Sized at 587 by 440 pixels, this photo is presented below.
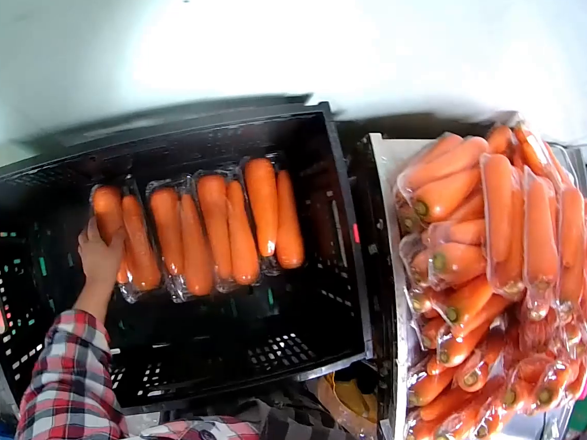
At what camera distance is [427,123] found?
2.000 feet

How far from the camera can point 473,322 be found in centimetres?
44.7

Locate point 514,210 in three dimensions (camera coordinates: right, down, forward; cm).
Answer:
(36.0, -1.8, 42.0)

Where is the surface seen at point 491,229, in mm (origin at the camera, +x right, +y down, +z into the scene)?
(306, 10, 417)

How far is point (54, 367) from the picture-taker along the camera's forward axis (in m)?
0.250

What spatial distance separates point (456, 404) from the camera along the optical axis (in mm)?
467

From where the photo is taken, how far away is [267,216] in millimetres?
580

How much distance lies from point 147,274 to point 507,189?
0.643 m

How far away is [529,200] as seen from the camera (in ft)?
1.330

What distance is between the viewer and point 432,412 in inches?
18.60

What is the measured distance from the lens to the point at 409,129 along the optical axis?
0.628m

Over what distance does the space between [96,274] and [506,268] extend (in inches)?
24.16

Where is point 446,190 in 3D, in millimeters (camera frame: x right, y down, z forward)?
(236, -45, 445)

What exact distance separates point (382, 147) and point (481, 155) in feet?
0.600

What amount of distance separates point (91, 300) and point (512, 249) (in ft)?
2.037

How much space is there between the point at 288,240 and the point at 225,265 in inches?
4.95

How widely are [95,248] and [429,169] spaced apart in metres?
0.548

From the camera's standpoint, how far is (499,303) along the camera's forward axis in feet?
1.592
